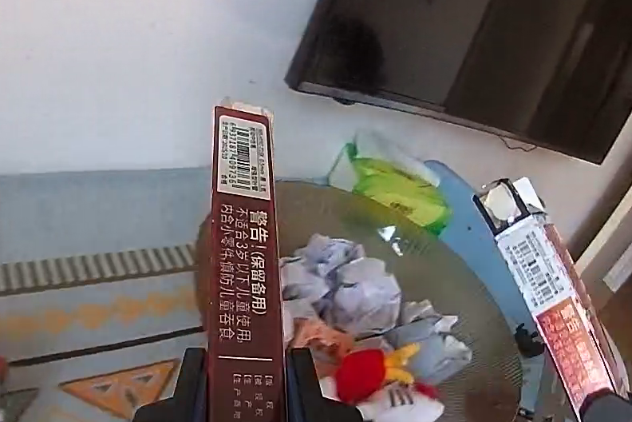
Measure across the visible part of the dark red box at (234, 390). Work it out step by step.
Real size ~ 1.8 cm
Edge pixels: (206, 391), (285, 389)
Apparent size = sqrt((285 - 206)**2 + (391 - 389)**2) = 79 px
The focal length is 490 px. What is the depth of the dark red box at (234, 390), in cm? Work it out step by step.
Depth = focal length * real size / apparent size = 490 * 1.8 / 79 = 11.2 cm
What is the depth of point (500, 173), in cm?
86.4
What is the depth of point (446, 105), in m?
0.47
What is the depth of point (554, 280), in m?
0.15
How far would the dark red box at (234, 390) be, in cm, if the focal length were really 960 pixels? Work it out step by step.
Depth = focal length * real size / apparent size = 960 * 1.8 / 79 = 21.9 cm
